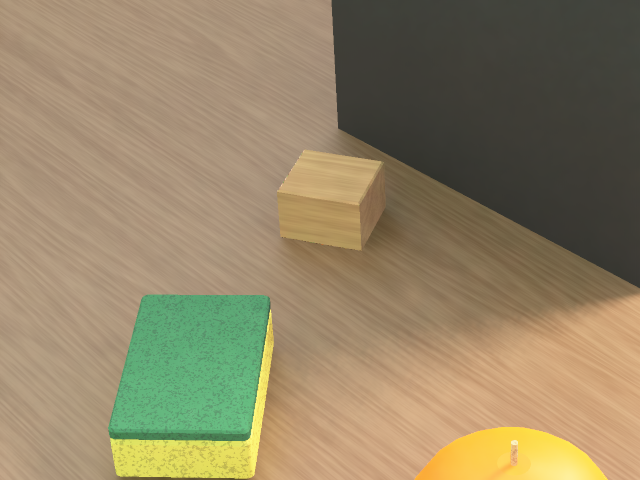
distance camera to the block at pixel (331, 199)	786 mm
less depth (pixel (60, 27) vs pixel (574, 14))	pixel (574, 14)
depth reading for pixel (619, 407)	699 mm
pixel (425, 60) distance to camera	809 mm
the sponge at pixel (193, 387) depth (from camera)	680 mm
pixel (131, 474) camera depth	676 mm
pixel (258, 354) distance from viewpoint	696 mm
